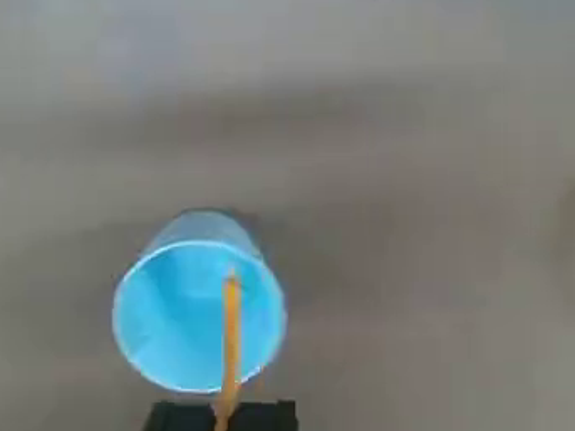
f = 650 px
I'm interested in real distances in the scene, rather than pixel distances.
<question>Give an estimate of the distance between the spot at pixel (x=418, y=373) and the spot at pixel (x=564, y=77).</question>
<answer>Around 0.194 m</answer>
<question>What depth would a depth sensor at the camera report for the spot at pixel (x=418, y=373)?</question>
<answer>Around 0.408 m</answer>
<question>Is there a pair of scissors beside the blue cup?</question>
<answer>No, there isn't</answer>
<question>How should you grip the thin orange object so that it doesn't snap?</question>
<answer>Gently, without squeezing hard</answer>
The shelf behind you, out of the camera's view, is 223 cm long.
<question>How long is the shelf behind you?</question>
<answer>223 cm</answer>
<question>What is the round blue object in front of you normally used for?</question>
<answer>It is a cup, normally used for holding drinks.</answer>
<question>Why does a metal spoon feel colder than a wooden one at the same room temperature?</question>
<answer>Metal conducts heat away from your hand faster than wood does.</answer>
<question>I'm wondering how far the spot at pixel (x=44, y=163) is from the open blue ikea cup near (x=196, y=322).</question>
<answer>Around 0.120 m</answer>
